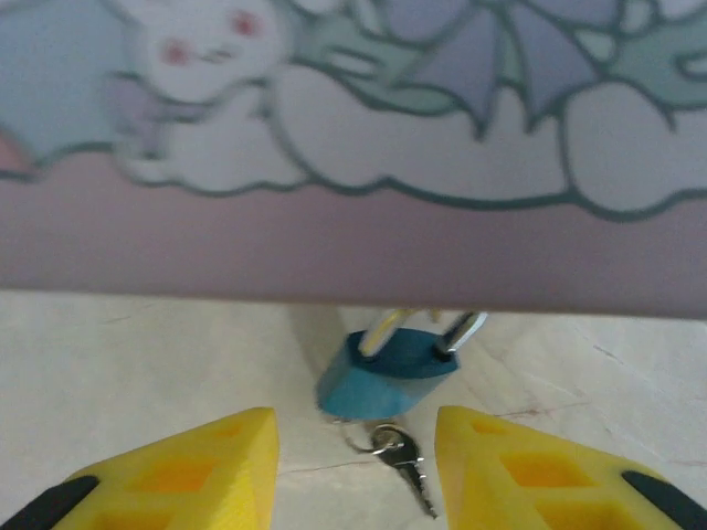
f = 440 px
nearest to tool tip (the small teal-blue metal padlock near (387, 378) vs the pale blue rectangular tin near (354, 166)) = small teal-blue metal padlock
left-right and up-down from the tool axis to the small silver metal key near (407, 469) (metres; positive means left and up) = [-0.014, -0.028]
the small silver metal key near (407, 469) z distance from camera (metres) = 0.117
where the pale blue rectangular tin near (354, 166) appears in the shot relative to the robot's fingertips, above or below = above
